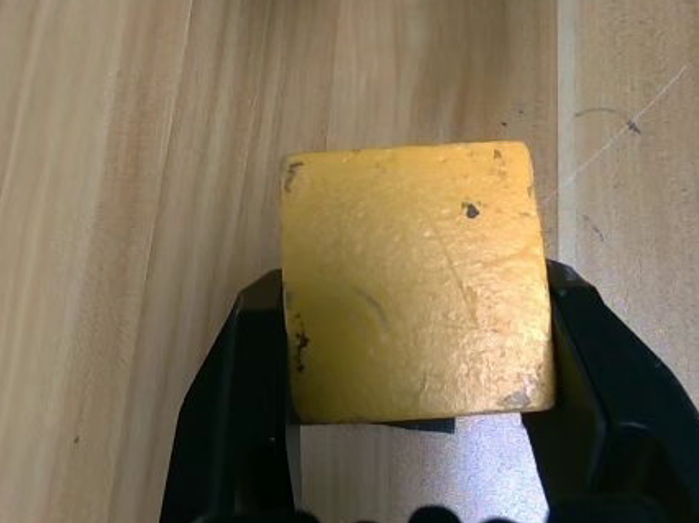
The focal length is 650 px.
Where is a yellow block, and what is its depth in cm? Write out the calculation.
Location: (417, 302)
Edge pixels: (406, 148), (424, 417)
Apparent size = sqrt((424 - 406)**2 + (417 - 148)**2) = 270 px
Physical size ~ 4.2 cm
Depth = focal length * physical size / apparent size = 650 * 4.2 / 270 = 10.1 cm
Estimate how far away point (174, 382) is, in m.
0.21
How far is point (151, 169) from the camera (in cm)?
23.3
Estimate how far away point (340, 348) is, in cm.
10.0
